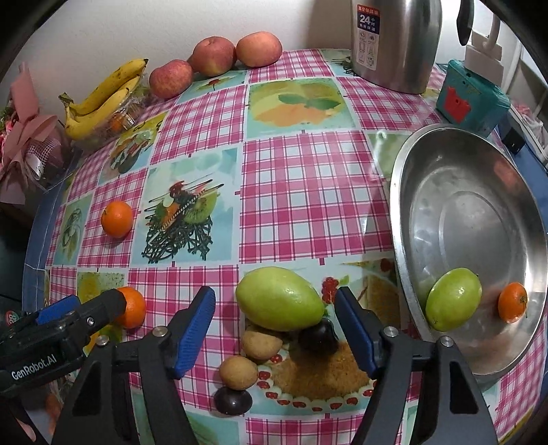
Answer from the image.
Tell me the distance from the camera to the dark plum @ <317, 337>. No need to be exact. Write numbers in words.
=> one hundred fourteen millimetres
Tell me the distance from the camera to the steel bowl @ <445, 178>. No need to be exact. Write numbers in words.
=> one hundred forty-eight millimetres
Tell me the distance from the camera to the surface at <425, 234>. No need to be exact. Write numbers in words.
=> one hundred thirty-seven millimetres
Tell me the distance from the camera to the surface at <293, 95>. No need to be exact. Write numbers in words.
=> two hundred thirteen millimetres
